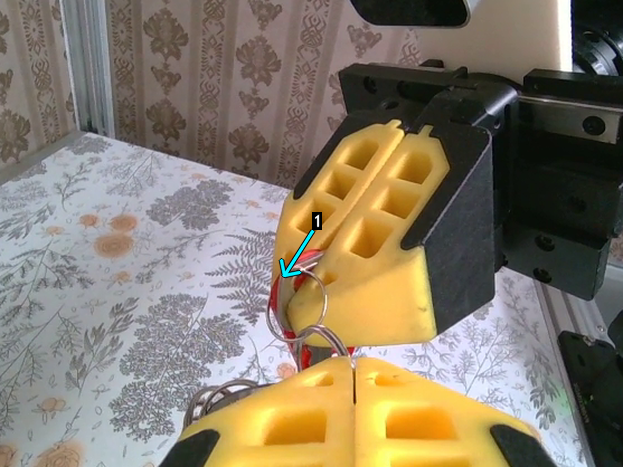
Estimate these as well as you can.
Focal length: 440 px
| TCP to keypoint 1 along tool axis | 2.4 cm |
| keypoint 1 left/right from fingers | left: 1.7 cm |
